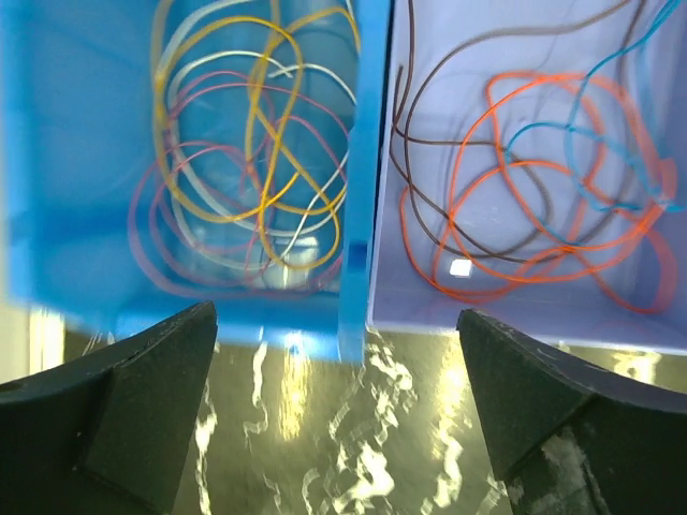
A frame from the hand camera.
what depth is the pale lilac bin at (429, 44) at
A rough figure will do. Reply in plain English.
Judging by eye, the pale lilac bin at (429, 44) is 24 cm from the camera.

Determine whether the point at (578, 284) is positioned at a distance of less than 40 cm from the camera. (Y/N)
Y.

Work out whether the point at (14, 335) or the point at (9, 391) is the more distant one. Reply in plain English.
Of the two, the point at (14, 335) and the point at (9, 391), the farther is the point at (14, 335).

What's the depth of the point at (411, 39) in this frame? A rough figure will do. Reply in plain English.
In camera coordinates, the point at (411, 39) has a depth of 24 cm.

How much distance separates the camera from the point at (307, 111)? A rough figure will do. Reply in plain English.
The point at (307, 111) has a depth from the camera of 25 cm.

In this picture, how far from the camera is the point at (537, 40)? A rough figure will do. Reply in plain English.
The depth at the point at (537, 40) is 23 cm.

